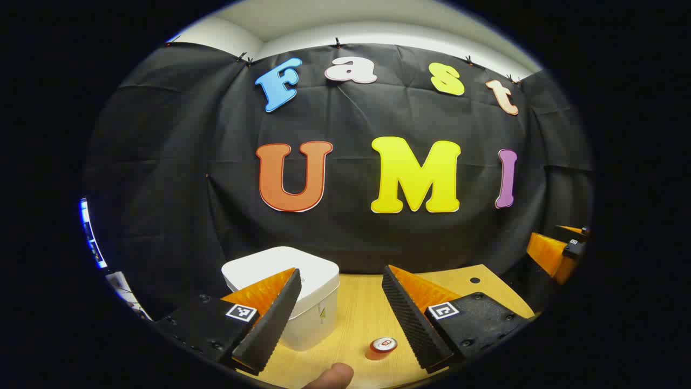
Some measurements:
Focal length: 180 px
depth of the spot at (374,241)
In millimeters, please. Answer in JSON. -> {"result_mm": 576}
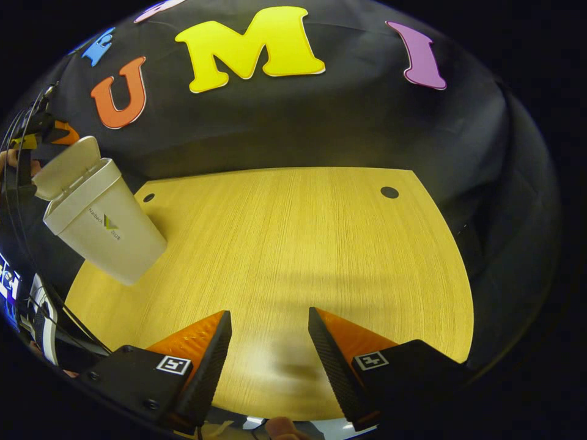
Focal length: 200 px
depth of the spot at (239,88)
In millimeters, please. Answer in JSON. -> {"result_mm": 393}
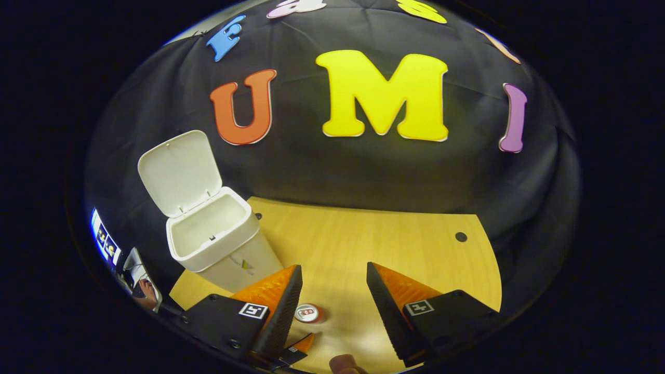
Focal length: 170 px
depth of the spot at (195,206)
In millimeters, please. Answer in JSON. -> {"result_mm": 322}
